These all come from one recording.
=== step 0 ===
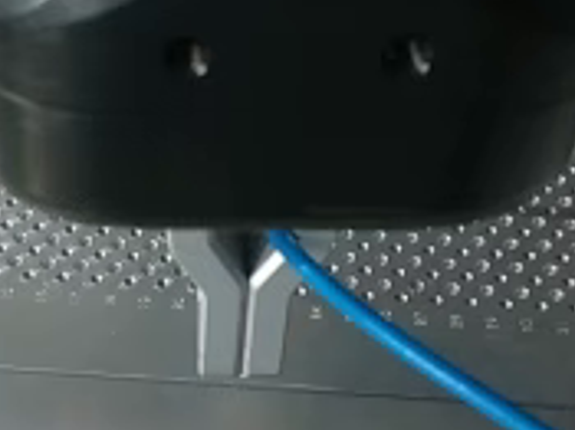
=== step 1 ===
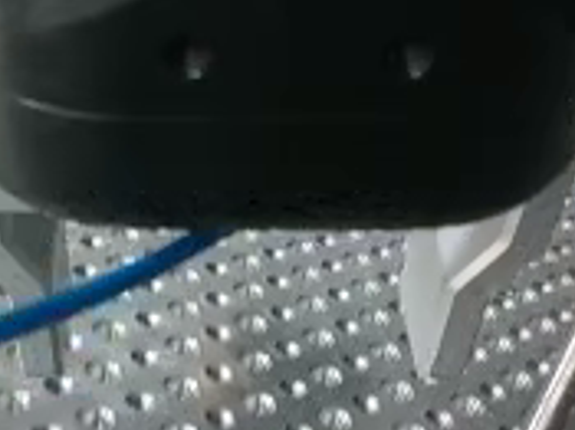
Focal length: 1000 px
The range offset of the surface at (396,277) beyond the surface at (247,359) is 7 cm.
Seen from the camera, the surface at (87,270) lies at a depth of 29 cm.
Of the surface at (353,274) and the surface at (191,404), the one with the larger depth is the surface at (353,274).
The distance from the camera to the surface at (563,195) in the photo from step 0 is 67 cm.
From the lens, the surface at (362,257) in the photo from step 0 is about 61 cm away.
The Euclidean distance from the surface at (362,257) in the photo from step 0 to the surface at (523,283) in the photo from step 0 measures 9 cm.
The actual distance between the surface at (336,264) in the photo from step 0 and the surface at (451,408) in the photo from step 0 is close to 12 cm.
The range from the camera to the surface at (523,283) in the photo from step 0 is 61 cm.
